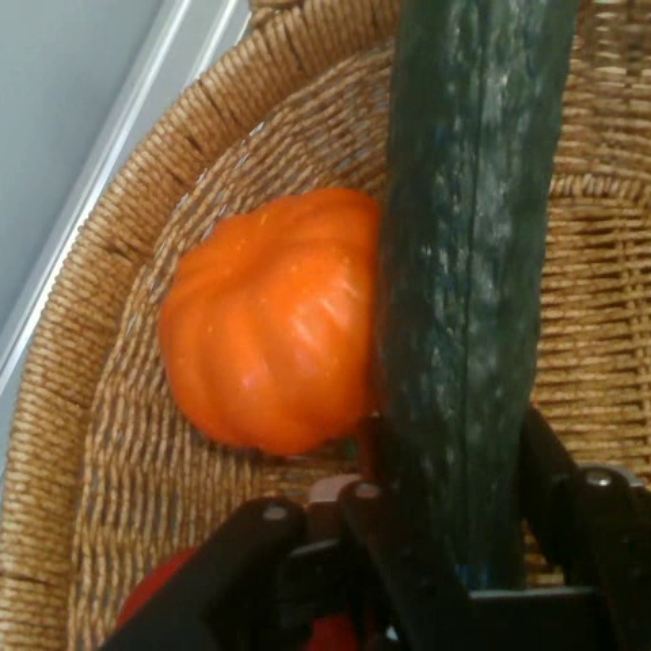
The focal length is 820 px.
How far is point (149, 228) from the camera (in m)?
0.250
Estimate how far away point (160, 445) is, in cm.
24.9
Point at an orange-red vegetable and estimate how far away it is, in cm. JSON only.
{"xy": [265, 324], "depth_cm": 20.6}
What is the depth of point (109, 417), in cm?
24.2
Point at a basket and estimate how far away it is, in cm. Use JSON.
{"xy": [114, 487], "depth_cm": 23.8}
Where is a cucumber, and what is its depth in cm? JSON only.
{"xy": [482, 67], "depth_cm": 15.1}
